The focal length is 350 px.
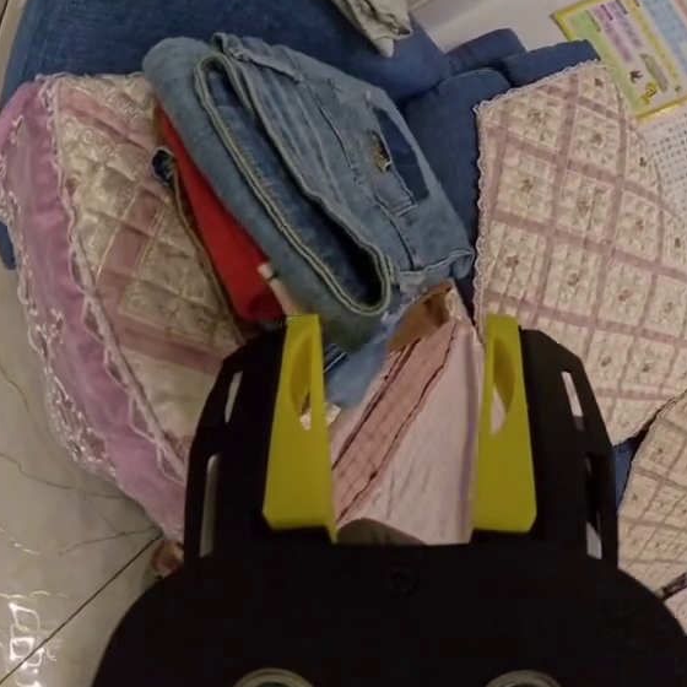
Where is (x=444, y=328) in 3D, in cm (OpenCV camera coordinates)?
(24.3, -3.5, 80.9)

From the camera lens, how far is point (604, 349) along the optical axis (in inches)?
34.11

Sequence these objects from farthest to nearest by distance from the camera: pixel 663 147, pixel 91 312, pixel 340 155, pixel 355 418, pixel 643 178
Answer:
pixel 663 147 > pixel 643 178 > pixel 355 418 > pixel 340 155 > pixel 91 312

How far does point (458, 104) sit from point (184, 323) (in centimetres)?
88.1

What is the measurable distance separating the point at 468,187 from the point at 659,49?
4.288ft

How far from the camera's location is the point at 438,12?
3.367 feet

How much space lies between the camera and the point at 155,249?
360 millimetres

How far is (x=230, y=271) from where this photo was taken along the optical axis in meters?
0.323

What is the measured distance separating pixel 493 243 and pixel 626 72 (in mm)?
1155

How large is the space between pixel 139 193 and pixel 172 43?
174 millimetres

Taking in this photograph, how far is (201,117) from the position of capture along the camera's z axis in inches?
11.25

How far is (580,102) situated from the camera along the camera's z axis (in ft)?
2.303

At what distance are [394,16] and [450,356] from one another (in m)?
0.723

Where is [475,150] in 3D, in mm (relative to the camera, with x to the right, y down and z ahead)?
(334, -507, 774)

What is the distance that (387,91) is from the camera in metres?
0.701

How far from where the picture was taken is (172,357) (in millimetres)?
360

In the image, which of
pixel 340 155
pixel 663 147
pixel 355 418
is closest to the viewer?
pixel 340 155

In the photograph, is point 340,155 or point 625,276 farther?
point 625,276

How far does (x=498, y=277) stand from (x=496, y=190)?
23.8cm

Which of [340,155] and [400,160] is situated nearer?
[340,155]

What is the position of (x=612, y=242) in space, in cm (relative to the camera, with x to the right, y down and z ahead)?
(77.8, -28.7, 78.1)

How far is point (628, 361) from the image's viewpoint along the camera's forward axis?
869 millimetres

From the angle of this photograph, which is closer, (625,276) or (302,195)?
(302,195)
